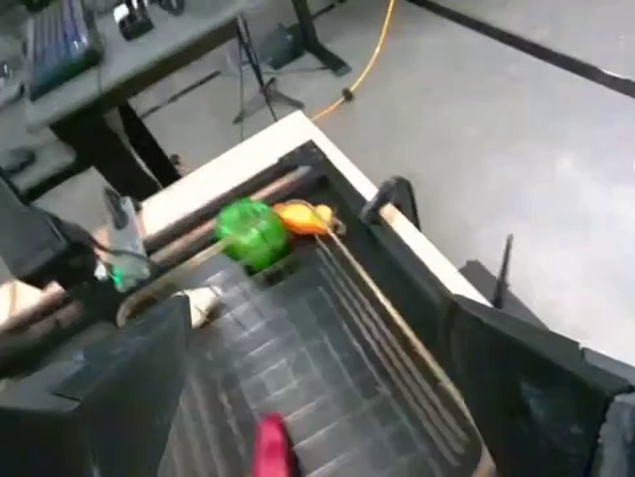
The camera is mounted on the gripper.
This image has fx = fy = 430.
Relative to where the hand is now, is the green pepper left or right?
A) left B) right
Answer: A) left
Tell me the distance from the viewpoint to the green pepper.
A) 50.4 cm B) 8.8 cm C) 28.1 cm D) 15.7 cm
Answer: A) 50.4 cm
